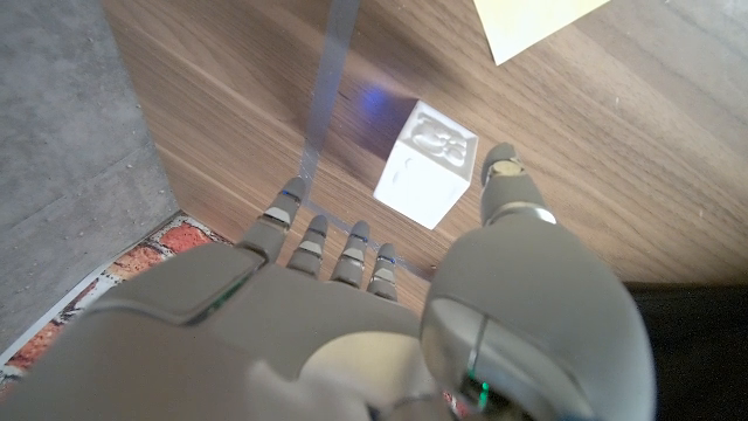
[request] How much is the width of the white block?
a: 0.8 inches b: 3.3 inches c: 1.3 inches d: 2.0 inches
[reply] d
